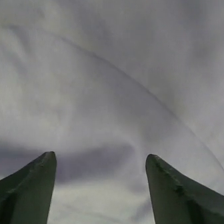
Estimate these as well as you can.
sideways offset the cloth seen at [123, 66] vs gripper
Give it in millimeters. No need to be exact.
Right 13 mm.

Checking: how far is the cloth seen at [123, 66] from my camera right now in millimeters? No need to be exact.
Approx. 154 mm.

